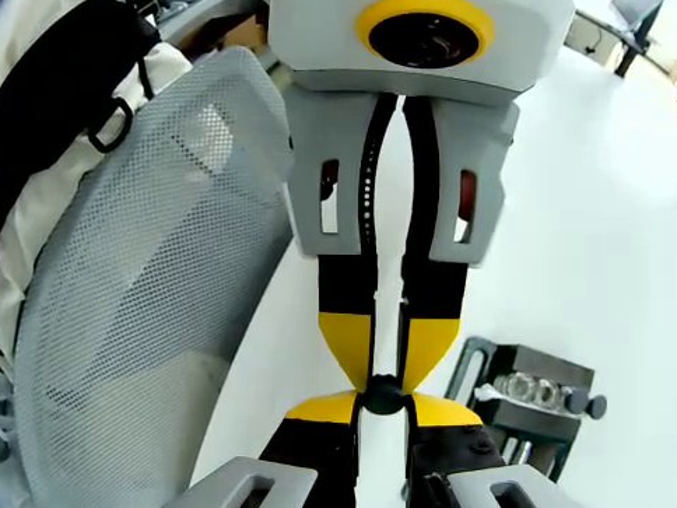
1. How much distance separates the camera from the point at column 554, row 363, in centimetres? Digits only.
16.5
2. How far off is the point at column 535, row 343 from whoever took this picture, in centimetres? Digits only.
21.1
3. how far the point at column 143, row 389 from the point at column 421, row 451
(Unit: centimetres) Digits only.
25.2
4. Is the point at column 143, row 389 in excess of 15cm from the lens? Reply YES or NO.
YES.
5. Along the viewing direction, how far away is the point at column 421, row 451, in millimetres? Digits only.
64
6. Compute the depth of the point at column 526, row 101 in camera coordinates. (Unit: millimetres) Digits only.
318
